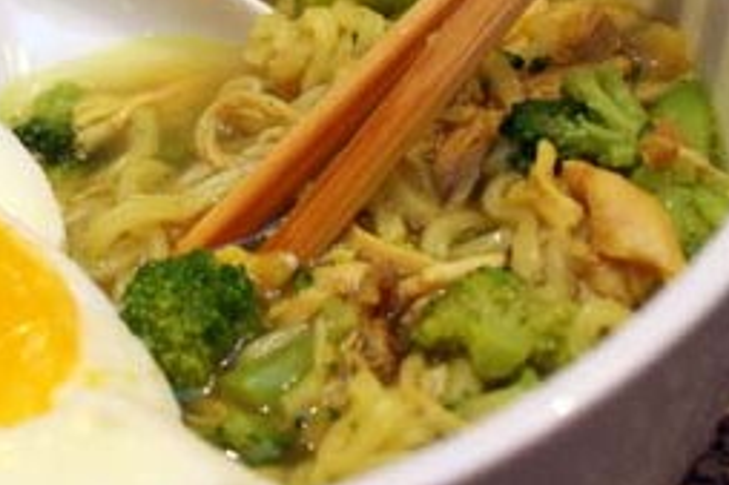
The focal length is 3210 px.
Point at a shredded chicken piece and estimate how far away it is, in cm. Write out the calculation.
Pixel: (624, 219)
Endpoints: (566, 162), (675, 271)
Size in the image = sqrt((675 - 566)**2 + (271 - 162)**2) = 154 px
True size ~ 1.8 cm
Depth = focal length * true size / size in the image = 3210 * 1.8 / 154 = 37.5 cm
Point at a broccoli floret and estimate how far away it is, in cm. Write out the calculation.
Pixel: (497, 325)
Endpoints: (420, 317), (569, 334)
Size in the image = sqrt((569 - 420)**2 + (334 - 317)**2) = 150 px
True size ~ 1.7 cm
Depth = focal length * true size / size in the image = 3210 * 1.7 / 150 = 36.4 cm
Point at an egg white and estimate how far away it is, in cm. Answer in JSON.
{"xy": [12, 463], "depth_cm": 34.1}
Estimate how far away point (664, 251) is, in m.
0.365
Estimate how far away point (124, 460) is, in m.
0.341
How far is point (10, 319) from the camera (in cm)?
36.2
